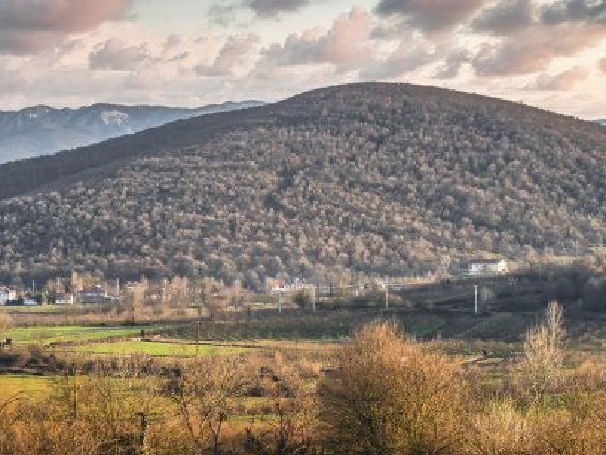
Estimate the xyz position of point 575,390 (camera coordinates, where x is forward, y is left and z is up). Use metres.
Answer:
(65.79, -20.20, -12.08)

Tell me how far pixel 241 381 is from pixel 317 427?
42.8 feet

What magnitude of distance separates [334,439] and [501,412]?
1212 centimetres

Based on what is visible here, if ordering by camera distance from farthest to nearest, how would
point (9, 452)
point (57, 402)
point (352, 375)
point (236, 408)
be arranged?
point (236, 408)
point (352, 375)
point (57, 402)
point (9, 452)

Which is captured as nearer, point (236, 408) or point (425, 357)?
point (425, 357)

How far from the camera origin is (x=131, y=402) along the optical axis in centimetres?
5420

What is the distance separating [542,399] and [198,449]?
102ft

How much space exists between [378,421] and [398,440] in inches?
74.2

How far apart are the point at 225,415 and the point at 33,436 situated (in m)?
25.3

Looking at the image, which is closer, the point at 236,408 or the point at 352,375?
the point at 352,375

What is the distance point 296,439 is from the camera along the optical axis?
68936mm

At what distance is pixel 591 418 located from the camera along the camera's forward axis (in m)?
52.3

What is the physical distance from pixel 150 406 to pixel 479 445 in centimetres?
2036

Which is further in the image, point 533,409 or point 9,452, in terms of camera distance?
point 533,409

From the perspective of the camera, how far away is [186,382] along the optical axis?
65848mm

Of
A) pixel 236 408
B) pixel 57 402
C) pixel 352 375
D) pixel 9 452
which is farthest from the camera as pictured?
pixel 236 408

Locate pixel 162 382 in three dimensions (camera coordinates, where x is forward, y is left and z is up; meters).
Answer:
(68.55, 10.99, -12.14)

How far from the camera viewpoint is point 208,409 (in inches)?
2540

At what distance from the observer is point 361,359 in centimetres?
6246

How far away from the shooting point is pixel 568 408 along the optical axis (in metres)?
57.4

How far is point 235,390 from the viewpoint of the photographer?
249ft

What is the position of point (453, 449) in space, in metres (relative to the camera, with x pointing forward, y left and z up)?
(57.83, -9.85, -14.54)

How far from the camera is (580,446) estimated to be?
49800 millimetres
